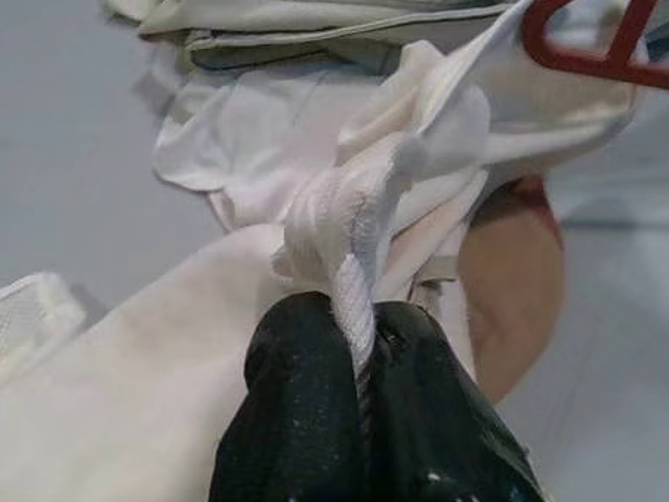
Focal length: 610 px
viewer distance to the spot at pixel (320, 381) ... 0.07 meters
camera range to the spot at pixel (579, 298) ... 0.25 meters
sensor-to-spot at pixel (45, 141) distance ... 0.40 meters
